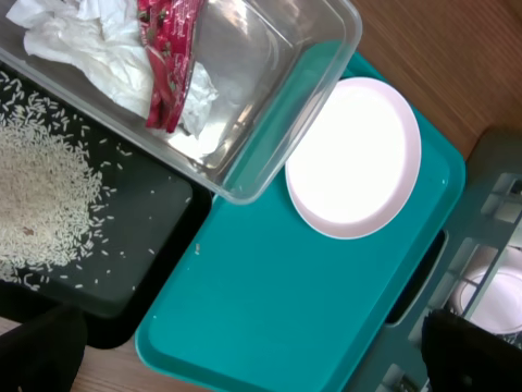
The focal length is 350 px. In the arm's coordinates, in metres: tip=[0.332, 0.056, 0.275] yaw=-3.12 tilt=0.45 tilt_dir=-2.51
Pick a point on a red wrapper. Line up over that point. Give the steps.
Red wrapper: at (169, 16)
Spot straight below the gripper: (151, 176)
Offset right in the image ~ 0.015 m
Offset up in the image ~ 0.137 m
Image right, in the arm's axes = (cos(yaw), sin(yaw)) = (cos(-3.12), sin(-3.12)) = (-1.000, -0.022)
Image up, in the arm's axes = (-sin(yaw), cos(yaw)) = (0.022, -1.000)
Move = offset right * image right + offset up * image up = 0.015 * (-1.000, -0.022) + 0.137 * (0.022, -1.000) = (-0.012, -0.137) m
Target = tip + move = (0.332, 0.056) + (-0.012, -0.137) = (0.320, -0.081) m
Length of the move = sqrt((-0.012)**2 + (-0.137)**2) = 0.138 m
Lined up to begin with (within 0.02 m)? 0.138 >= 0.02, so no
